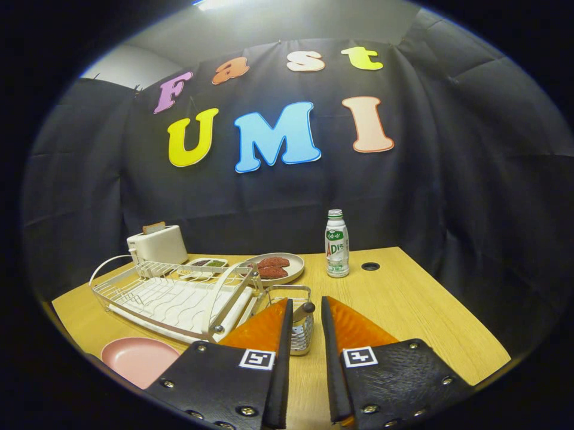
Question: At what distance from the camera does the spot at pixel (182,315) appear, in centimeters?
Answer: 31.8cm

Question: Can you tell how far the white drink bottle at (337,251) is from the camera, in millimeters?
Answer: 450mm

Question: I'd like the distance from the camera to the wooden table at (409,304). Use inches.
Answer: 10.9in

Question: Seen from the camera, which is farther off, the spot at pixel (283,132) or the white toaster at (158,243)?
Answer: the spot at pixel (283,132)

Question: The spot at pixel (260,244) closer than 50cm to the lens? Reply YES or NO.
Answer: NO

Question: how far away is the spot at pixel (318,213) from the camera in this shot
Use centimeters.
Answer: 69.6cm

